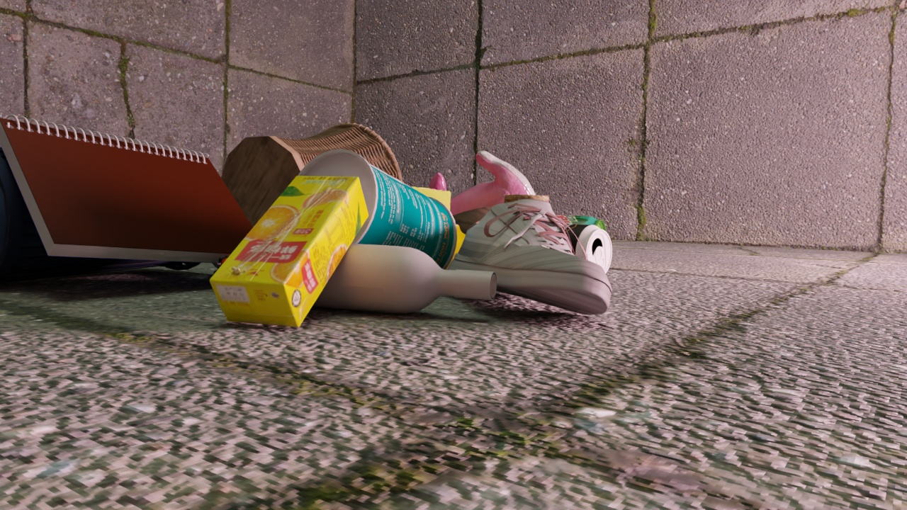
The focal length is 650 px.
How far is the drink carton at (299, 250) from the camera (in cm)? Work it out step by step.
Edge pixels: (337, 176), (241, 322)
Real size ≈ 12.7 cm
Size in pixels = √((337 - 241)² + (322 - 176)²) = 175 px
Distance = focal length · real size / size in pixels = 650 · 12.7 / 175 = 47.2 cm
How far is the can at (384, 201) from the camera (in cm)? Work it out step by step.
Edge pixels: (303, 167), (454, 256)
Real size ≈ 16.8 cm
Size in pixels = √((454 - 303)² + (256 - 167)²) = 175 px
Distance = focal length · real size / size in pixels = 650 · 16.8 / 175 = 62.4 cm
